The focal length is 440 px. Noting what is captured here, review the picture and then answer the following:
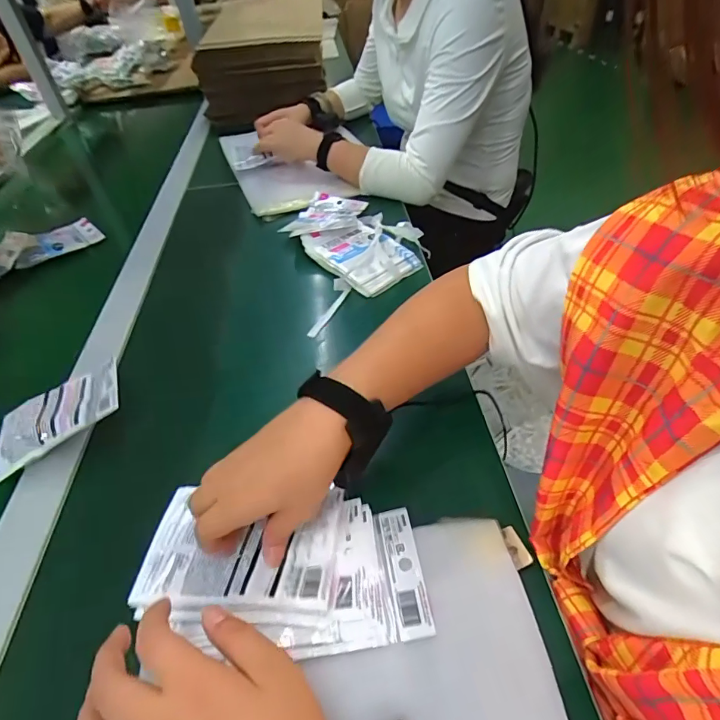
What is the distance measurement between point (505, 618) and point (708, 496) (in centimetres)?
15.3

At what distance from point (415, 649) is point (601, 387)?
207 mm

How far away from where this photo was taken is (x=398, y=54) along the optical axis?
0.827 m

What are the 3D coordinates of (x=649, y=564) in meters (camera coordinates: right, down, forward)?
(0.157, 0.111, 0.241)

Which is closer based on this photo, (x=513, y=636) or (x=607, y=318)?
(x=607, y=318)

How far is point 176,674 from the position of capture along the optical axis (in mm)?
228

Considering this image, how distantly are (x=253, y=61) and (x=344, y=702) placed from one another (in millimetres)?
1186

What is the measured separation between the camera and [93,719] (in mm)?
225

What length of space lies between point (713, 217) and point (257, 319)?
0.632 m

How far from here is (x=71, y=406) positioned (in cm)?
44.1

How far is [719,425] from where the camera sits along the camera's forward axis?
21.5 cm

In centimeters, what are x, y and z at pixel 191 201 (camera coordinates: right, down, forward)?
(-33.0, -31.1, 87.1)

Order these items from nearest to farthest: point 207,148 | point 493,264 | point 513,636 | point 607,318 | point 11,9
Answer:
point 607,318 → point 513,636 → point 493,264 → point 207,148 → point 11,9

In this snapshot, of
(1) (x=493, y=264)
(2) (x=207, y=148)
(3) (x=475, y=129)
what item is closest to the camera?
(1) (x=493, y=264)

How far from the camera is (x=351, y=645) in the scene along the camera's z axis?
0.292 m

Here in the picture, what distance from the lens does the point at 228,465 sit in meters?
0.327

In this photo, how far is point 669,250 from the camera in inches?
9.39

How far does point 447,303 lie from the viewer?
38.8 centimetres

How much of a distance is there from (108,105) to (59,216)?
0.545 meters

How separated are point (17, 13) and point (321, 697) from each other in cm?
164.7

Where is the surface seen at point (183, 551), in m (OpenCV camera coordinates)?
(-0.140, 0.152, 0.353)

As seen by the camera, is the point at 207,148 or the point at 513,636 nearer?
the point at 513,636

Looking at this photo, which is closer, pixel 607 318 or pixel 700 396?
pixel 700 396
